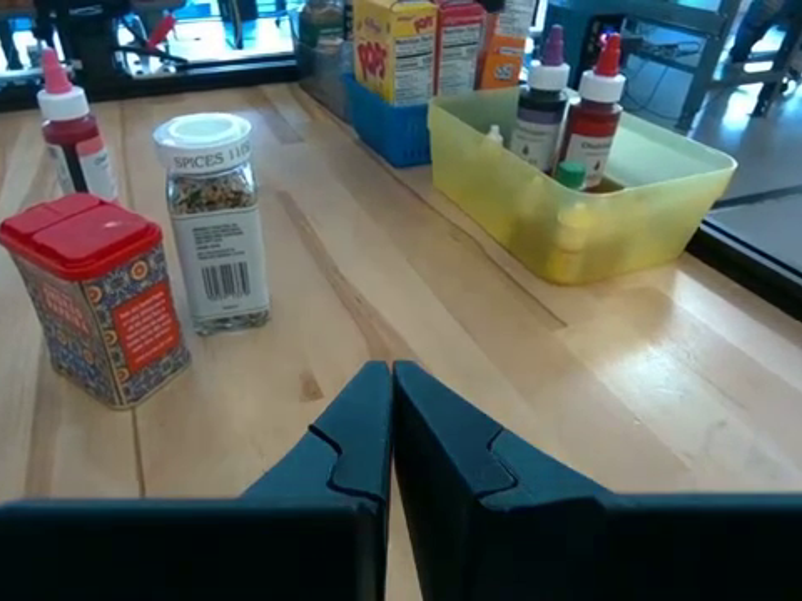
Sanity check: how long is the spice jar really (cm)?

11.2 centimetres end to end.

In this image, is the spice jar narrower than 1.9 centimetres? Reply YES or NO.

NO

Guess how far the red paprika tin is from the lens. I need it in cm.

Looks like 21.9 centimetres.

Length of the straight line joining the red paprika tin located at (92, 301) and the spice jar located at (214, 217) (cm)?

Around 6.8 centimetres, point to point.

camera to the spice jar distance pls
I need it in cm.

I'd estimate 25.7 centimetres.

